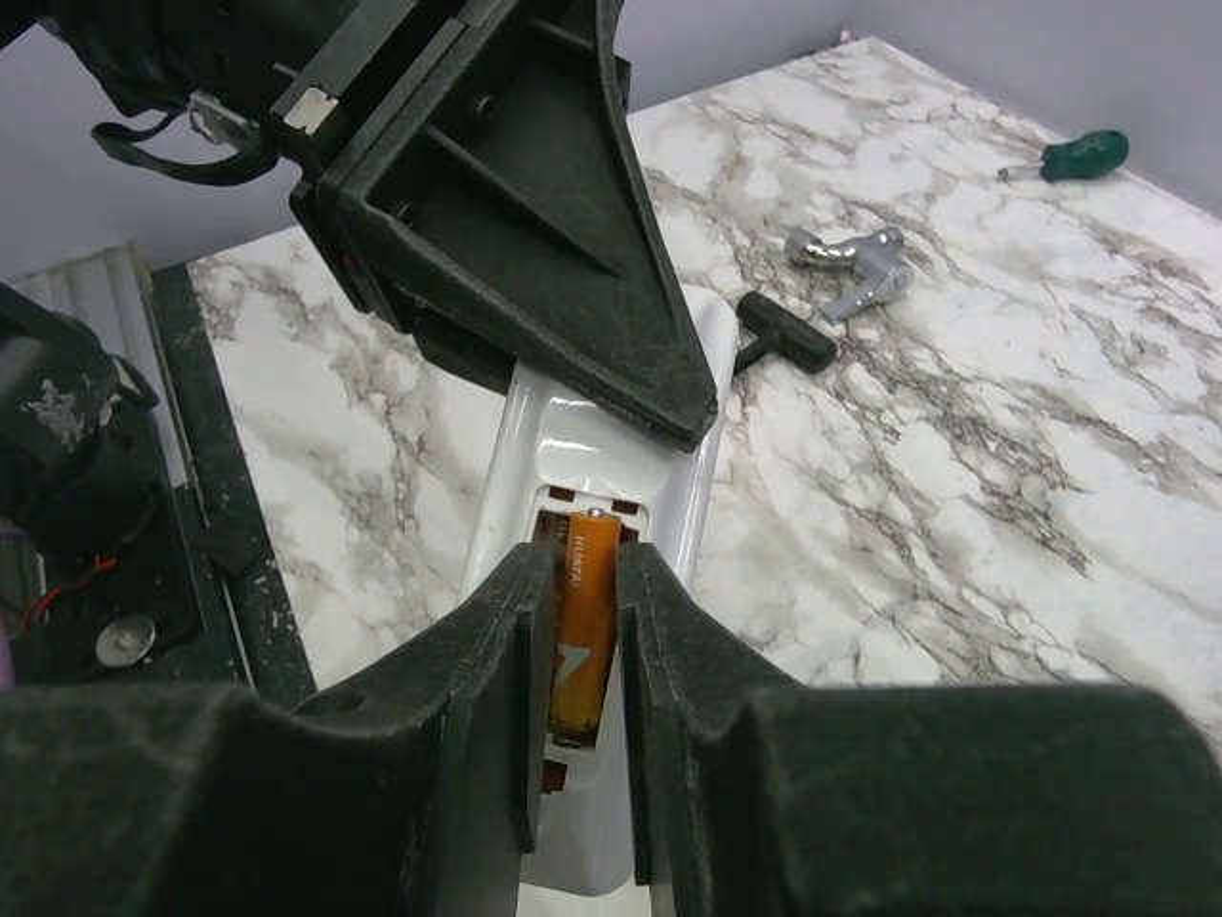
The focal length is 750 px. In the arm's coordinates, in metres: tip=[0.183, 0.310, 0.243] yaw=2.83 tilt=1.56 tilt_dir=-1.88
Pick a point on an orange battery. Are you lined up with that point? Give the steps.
Orange battery: at (587, 591)
Spot straight below the gripper: (585, 561)
Error right in the image ≈ 0.000 m
Error up in the image ≈ -0.006 m
Image right, in the arm's axes = (cos(yaw), sin(yaw)) = (cos(2.83), sin(2.83)) = (-0.952, 0.307)
Image up, in the arm's axes = (-sin(yaw), cos(yaw)) = (-0.307, -0.952)
Move = error right * image right + error up * image up = 0.000 * (-0.952, 0.307) + (-0.006) * (-0.307, -0.952) = (0.002, 0.006) m
Target = tip + move = (0.183, 0.310) + (0.002, 0.006) = (0.185, 0.316) m
Length of the move = sqrt(0.002^2 + 0.006^2) = 0.006 m
Lined up (within 0.02 m)? 0.006 < 0.02, so yes
